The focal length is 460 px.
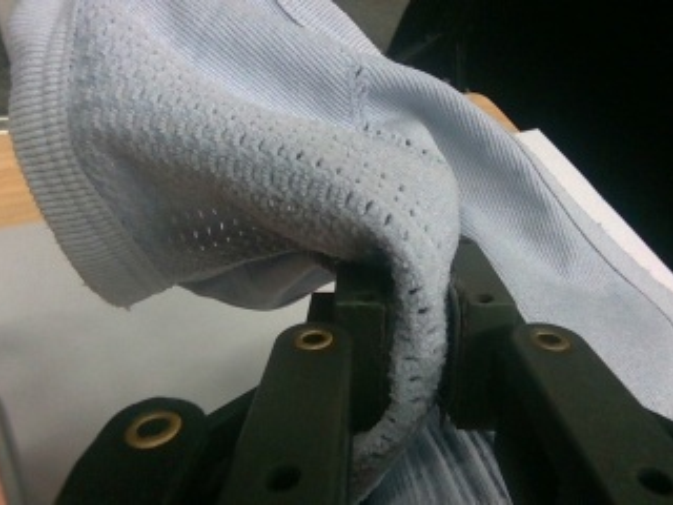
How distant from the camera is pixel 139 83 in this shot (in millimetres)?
89

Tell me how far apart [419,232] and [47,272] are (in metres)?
0.258

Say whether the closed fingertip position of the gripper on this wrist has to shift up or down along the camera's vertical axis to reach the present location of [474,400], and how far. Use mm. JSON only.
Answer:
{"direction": "down", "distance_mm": 19}

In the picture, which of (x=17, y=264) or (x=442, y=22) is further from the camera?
(x=442, y=22)

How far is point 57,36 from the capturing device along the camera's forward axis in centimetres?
9.1

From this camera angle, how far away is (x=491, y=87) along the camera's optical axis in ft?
4.331

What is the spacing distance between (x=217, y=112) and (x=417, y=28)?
1545 mm

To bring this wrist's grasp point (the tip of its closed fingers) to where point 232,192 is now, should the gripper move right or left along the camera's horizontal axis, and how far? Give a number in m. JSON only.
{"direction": "left", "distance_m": 0.036}

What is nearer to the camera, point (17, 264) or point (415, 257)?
point (415, 257)

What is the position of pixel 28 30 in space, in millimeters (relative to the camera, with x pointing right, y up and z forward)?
(-60, 43, 91)

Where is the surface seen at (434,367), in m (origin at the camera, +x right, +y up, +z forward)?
(0.018, -0.021, 0.083)

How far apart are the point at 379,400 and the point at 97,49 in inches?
3.37

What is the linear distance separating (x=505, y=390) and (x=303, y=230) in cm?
4.7

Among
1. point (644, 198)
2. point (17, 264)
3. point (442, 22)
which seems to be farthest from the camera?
point (442, 22)

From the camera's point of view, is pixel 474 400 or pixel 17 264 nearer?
pixel 474 400

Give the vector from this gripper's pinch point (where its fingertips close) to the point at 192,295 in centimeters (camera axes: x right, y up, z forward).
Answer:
(-10.6, -1.9, 17.8)

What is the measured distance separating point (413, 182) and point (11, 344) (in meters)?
0.244

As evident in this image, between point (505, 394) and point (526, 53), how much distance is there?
1.326 m

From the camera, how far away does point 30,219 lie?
0.998 feet

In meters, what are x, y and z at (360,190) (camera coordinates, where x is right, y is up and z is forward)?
(0.005, 0.011, 0.085)

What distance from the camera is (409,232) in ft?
0.277

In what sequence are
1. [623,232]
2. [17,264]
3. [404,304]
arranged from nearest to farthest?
[404,304] → [17,264] → [623,232]

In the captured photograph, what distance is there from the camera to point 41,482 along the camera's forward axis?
213 millimetres

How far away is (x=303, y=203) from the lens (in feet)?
0.287

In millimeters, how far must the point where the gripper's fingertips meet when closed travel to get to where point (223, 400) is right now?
183

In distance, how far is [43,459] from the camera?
0.218 metres

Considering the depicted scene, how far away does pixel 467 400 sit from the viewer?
0.264 ft
